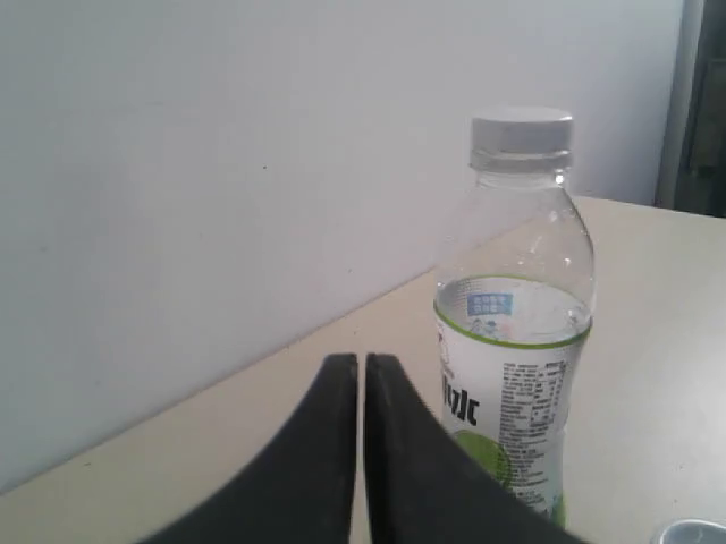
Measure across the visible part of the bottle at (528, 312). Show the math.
Actual size ≈ 6.6 cm
Edges: (435, 301), (591, 321)
Size in the image = √((591 − 435)² + (321 − 301)²) = 157 px
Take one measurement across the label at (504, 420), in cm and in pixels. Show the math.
Actual size ≈ 5.5 cm
Edges: (443, 413), (564, 427)
Size in the image = √((564 − 443)² + (427 − 413)²) = 122 px
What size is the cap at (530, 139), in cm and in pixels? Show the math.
Actual size ≈ 3.8 cm
Edges: (472, 139), (570, 139)
Size in the image = 570 − 472 = 98 px
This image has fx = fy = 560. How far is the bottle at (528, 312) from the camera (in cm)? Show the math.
Distance = focal length × actual size / size in the image = 560 × 6.6 / 157 = 23.5 cm
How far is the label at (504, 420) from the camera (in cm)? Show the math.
Distance = focal length × actual size / size in the image = 560 × 5.5 / 122 = 25.2 cm
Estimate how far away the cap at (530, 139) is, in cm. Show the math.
Distance = focal length × actual size / size in the image = 560 × 3.8 / 98 = 21.7 cm
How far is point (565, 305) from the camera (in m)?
0.232
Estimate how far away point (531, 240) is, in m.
0.232
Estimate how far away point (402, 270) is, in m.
0.616
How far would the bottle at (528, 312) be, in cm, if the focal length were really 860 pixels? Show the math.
Distance = focal length × actual size / size in the image = 860 × 6.6 / 157 = 36.2 cm
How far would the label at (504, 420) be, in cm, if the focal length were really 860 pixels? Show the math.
Distance = focal length × actual size / size in the image = 860 × 5.5 / 122 = 38.8 cm
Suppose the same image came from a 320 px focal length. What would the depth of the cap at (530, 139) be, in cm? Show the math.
Distance = focal length × actual size / size in the image = 320 × 3.8 / 98 = 12.4 cm
